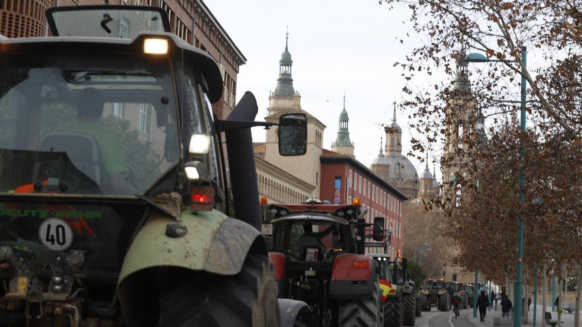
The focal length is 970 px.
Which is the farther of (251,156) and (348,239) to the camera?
(348,239)

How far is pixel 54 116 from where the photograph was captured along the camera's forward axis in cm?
496

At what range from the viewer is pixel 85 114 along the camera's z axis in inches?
193

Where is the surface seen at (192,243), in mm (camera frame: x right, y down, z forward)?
(-438, 355, 4301)

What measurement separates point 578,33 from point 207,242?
13.7m

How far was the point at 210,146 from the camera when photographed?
17.4ft

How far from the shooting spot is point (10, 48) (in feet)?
16.5

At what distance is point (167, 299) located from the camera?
4.38 meters

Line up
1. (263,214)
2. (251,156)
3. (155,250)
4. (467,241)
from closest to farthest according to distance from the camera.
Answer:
(155,250) < (251,156) < (263,214) < (467,241)

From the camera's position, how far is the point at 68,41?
4.98 metres

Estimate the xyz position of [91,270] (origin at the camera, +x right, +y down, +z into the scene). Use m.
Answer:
(-0.96, 0.52, 4.67)

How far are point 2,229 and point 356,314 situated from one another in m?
9.77

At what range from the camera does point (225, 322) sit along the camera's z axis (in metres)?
4.31

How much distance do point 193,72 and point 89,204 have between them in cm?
94

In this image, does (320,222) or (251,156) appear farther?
(320,222)

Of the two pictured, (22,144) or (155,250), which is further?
(22,144)

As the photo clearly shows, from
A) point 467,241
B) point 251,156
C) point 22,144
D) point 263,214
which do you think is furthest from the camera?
point 467,241

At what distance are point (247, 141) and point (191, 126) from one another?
166 centimetres

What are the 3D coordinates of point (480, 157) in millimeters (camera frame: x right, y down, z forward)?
(4456, -148, 22766)

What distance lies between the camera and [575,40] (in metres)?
18.5

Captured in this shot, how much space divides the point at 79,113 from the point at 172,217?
836mm

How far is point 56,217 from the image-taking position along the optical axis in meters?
4.68

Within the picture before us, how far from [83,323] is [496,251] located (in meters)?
42.9
